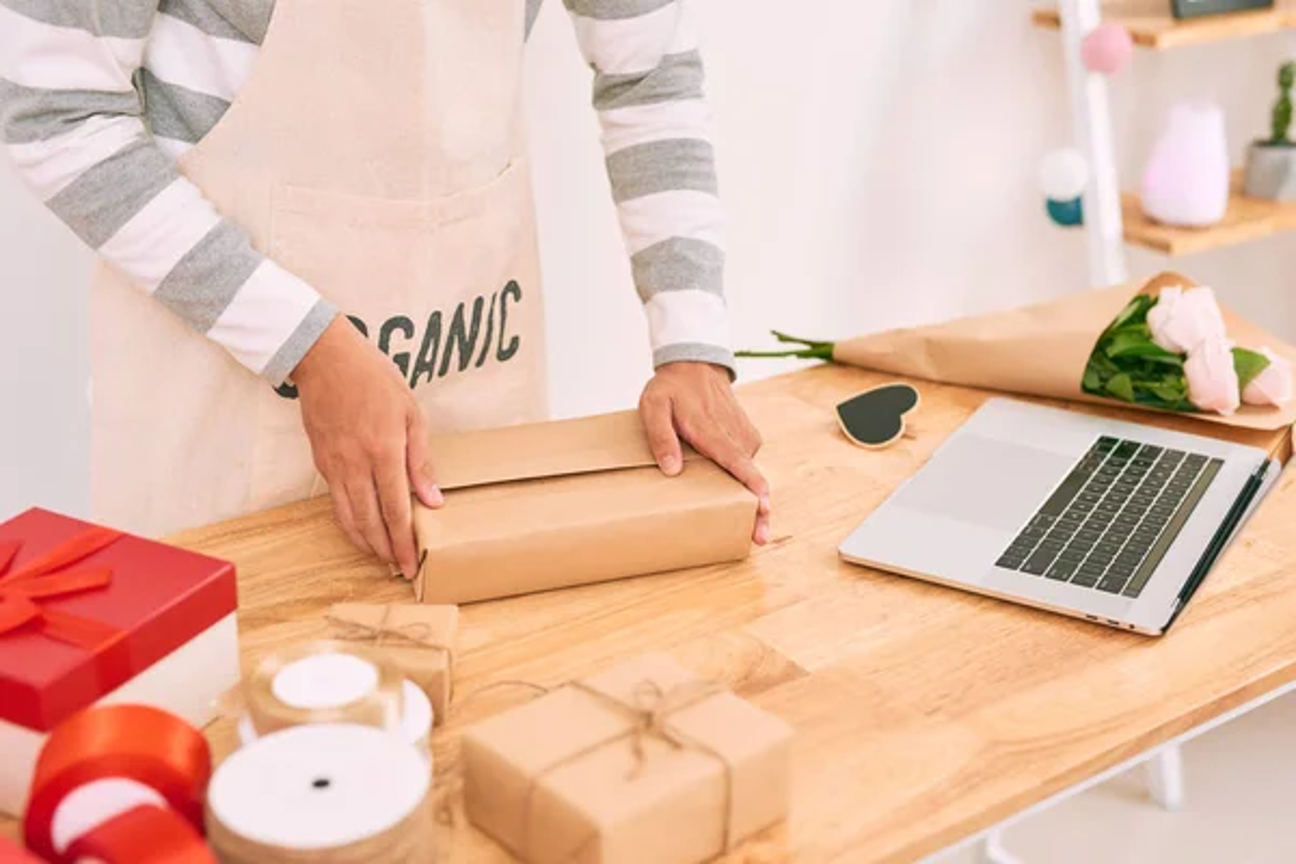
Q1. Which sits in front relative to the camera, the brown paper wrapping at (571, 513) or the wrapped flower bouquet at (1182, 357)? Tell me briefly.
A1. The brown paper wrapping, I think.

Q2. I'd like the distance from the camera to the laptop keyboard at (1113, 517). Tell me briefly.
A2. I'd estimate 5.9 feet.

Q3. How far into the scene is the laptop at (1070, 513), counting from the camera? Tell me briefly.
A3. It's roughly 5.9 feet from the lens.

